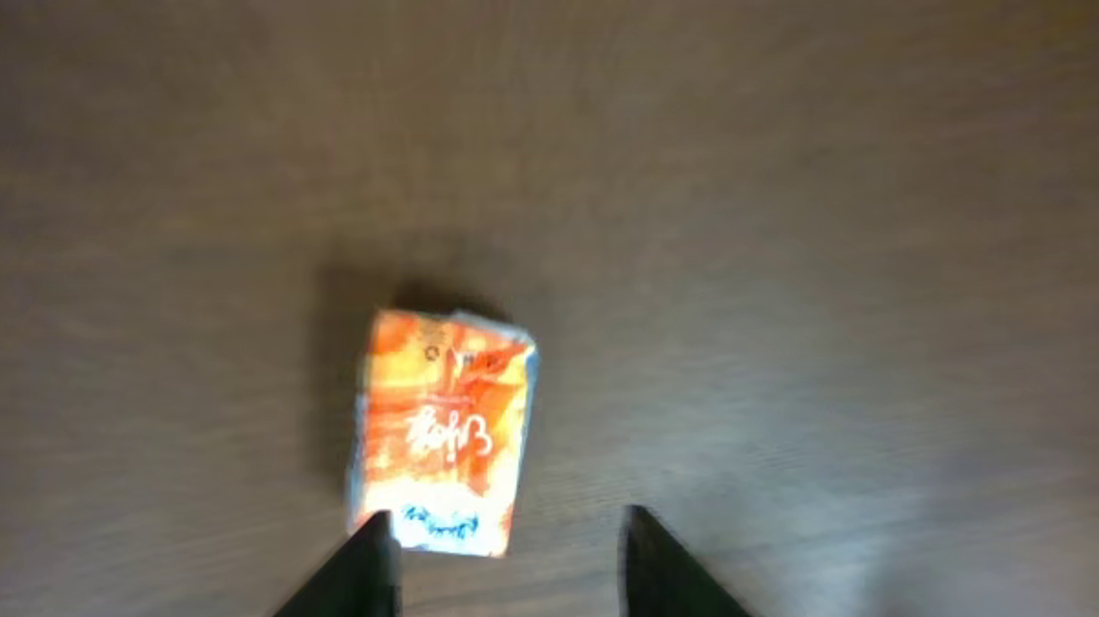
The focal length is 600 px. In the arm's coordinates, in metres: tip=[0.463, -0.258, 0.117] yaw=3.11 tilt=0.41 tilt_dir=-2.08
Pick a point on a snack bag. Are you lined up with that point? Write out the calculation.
Snack bag: at (449, 372)
Where the gripper would land: (453, 410)
Error right in the image ≈ -0.001 m
Error up in the image ≈ 0.012 m
Image right, in the arm's axes = (cos(yaw), sin(yaw)) = (cos(3.11), sin(3.11)) = (-1.000, 0.032)
Image up, in the arm's axes = (-sin(yaw), cos(yaw)) = (-0.032, -1.000)
Move = error right × image right + error up × image up = -0.001 × (-1.000, 0.032) + 0.012 × (-0.032, -1.000) = (0.001, -0.012) m
New position = tip + move = (0.463, -0.258) + (0.001, -0.012) = (0.464, -0.270) m
Length of the move = √(0.001² + (-0.012)²) = 0.012 m
Lined up (within 0.02 m)? 0.012 < 0.02, so yes
